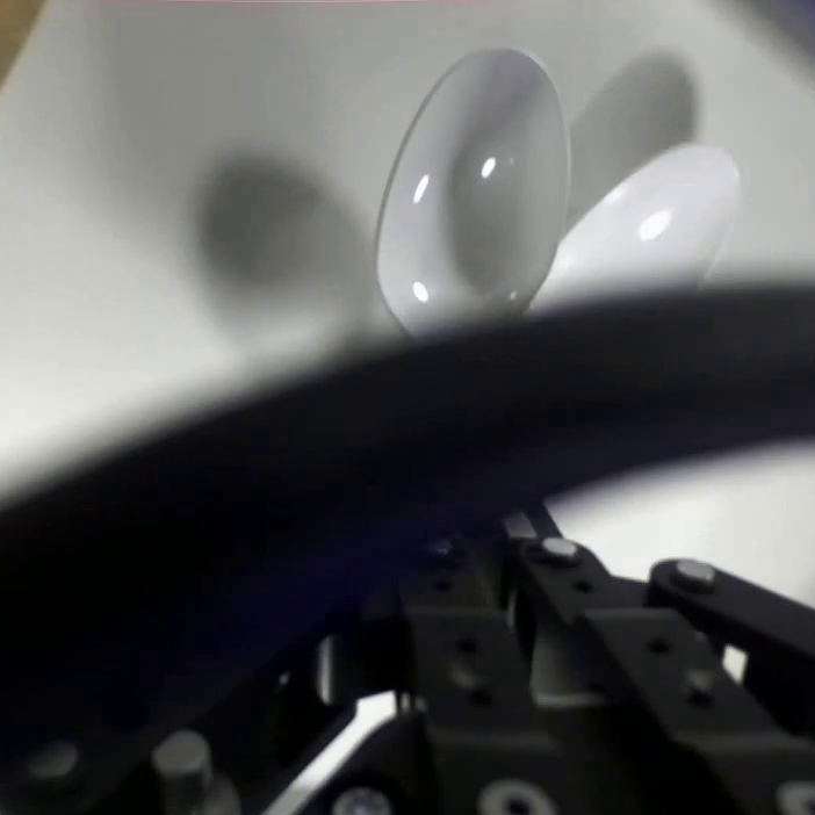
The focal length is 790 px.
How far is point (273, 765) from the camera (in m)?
0.103
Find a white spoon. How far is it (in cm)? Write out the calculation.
Pixel: (478, 181)
Edges: (462, 324), (486, 51)
Size in pixels = √((486 − 462)² + (324 − 51)²) = 274 px
Physical size ≈ 5.6 cm
Distance = focal length × physical size / size in pixels = 790 × 5.6 / 274 = 16.1 cm
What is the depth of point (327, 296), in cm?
16.8
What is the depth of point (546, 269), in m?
0.178
